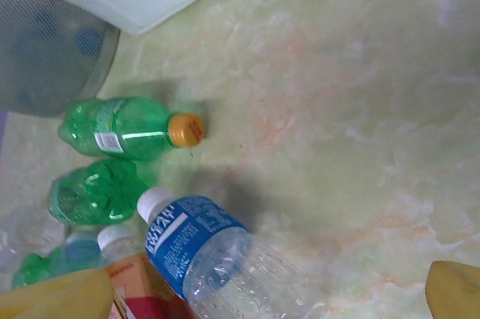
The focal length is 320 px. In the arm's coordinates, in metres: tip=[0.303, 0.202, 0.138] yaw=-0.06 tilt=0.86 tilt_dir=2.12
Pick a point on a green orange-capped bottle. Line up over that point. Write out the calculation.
Green orange-capped bottle: pixel (122, 129)
Going straight down, the gripper lands at: (380, 253)
Gap right in the picture ≈ -0.191 m
Gap up in the picture ≈ 0.105 m
Picture right, in the arm's axes = (cos(yaw), sin(yaw)) = (cos(-0.06), sin(-0.06)) = (0.998, -0.060)
Picture up, in the arm's axes = (-sin(yaw), cos(yaw)) = (0.060, 0.998)
Move = gap right × picture right + gap up × picture up = -0.191 × (0.998, -0.060) + 0.105 × (0.060, 0.998) = (-0.184, 0.116) m
Goal = tip + move = (0.303, 0.202) + (-0.184, 0.116) = (0.119, 0.318) m
Length of the move = √((-0.184)² + 0.116²) = 0.218 m
Lined up to begin with (within 0.02 m)? 0.218 ≥ 0.02, so no
